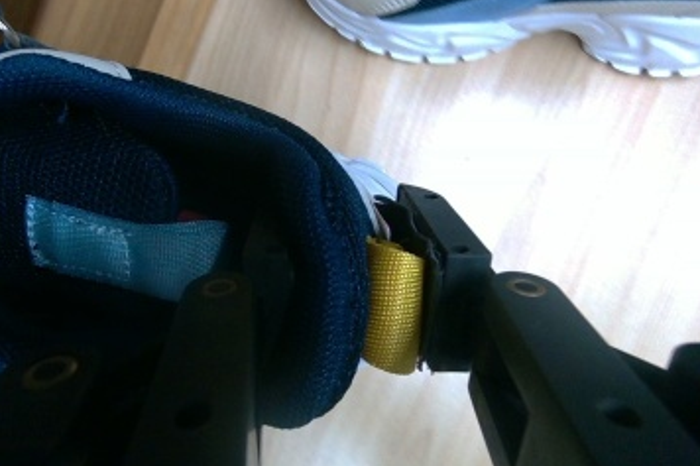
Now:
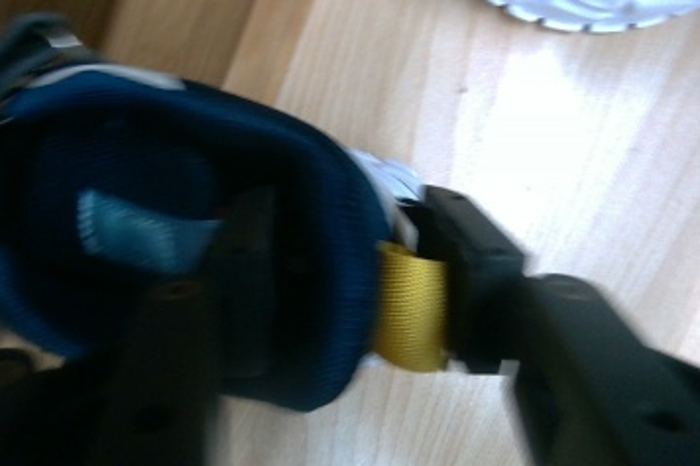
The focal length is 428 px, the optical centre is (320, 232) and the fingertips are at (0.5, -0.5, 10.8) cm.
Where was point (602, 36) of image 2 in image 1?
[439, 67]
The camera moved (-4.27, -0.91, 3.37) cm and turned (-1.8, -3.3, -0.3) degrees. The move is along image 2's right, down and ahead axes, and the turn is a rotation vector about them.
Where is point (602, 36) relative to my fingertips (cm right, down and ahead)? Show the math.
Match in image 1: (439, 67)
Lens distortion: small
With the camera's turn undone = (439, 67) rotated by (1.8, 3.3, 0.3) degrees = (469, 49)
Disparity in x = 469 − 602 = -133 px
Pixels from centre = 469 − 320 = 149 px
Depth = (focal length × move right − pixels from centre × move ahead) / disparity = (428 × (-4.27) − 149 × 3.37) / (-133) = (-1827.56 − 502.13) / (-133) = -2329.69 / (-133) = 17.5 cm
Right of the camera ≈ 11.7 cm
Down from the camera ≈ -8.1 cm
From the fingertips = (right, down, depth) − fingertips = (11.7, -8.1, 17.5) − (0.5, -0.5, 10.8) = (11.2, -7.6, 6.7) cm
Would the fingertips close on that exact spot? no
